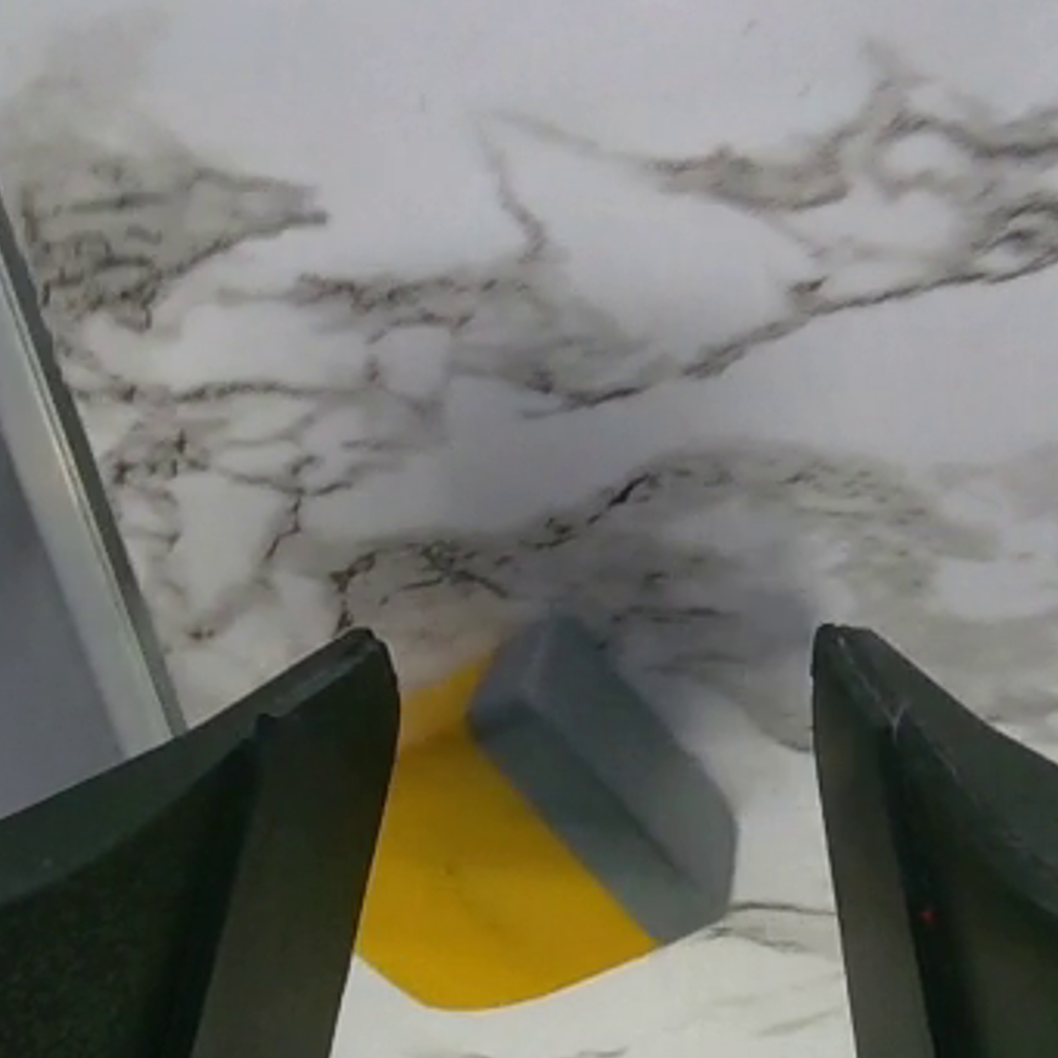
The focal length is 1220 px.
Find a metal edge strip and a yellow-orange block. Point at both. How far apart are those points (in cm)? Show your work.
Metal edge strip: at (1, 339), depth ≈ 17.0 cm
Yellow-orange block: at (470, 879), depth ≈ 15.5 cm
Offset across the image ≈ 9.9 cm
Depth offset = 17.0 - 15.5 = 1.5 cm
Total distance = sqrt(offset across the image^2 + depth offset^2) = sqrt(9.9^2 + 1.5^2) = 10.0 cm
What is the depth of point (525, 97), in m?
0.134
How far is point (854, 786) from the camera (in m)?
0.116
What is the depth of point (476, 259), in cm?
14.3
